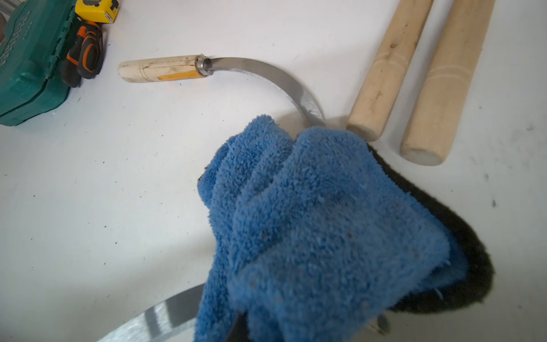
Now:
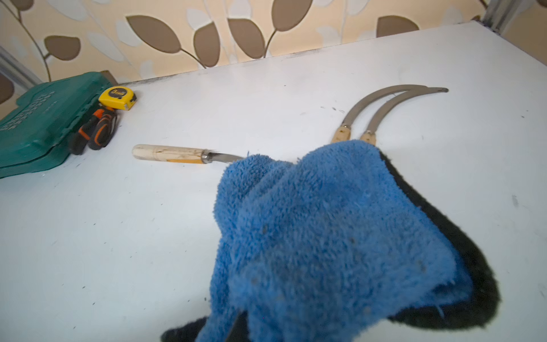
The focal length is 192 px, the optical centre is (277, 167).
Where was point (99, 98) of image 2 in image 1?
[75, 10]
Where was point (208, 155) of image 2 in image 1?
[205, 62]
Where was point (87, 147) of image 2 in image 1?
[82, 76]
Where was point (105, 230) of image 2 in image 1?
[113, 167]
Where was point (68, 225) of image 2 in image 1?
[82, 164]
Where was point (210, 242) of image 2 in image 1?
hidden
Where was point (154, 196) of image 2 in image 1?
[153, 125]
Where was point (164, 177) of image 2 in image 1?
[161, 100]
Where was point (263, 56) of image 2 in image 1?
out of view
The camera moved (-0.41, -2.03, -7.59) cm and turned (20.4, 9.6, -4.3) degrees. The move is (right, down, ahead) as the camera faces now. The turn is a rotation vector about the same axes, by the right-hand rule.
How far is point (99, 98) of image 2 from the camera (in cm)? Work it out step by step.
Same point in image 1: (75, 10)
Lens distortion: small, but non-square pixels can throw off triangulation
Depth ≈ 43.6 cm
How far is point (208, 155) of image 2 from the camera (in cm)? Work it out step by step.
Same point in image 1: (205, 62)
Lens distortion: small, but non-square pixels can throw off triangulation
Depth ≈ 30.7 cm
